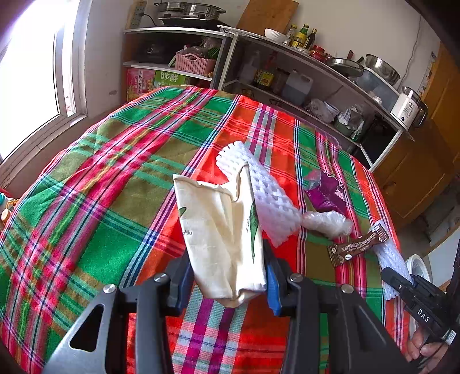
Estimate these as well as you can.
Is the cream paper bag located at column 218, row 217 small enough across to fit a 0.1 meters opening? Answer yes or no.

Yes.

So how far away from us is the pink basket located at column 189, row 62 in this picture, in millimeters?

Roughly 703 millimeters.

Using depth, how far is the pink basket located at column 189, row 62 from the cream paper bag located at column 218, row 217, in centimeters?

Roughly 94.6 centimeters.

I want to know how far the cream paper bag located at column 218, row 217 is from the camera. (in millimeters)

Roughly 106 millimeters.

